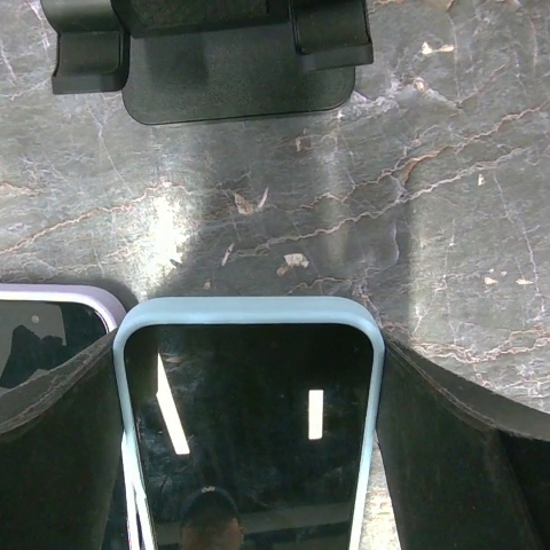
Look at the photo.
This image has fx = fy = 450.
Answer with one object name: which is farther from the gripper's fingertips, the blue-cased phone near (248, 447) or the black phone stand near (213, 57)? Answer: The black phone stand.
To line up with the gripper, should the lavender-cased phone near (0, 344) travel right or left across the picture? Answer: Right.
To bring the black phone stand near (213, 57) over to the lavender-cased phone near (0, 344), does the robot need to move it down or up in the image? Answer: Down.
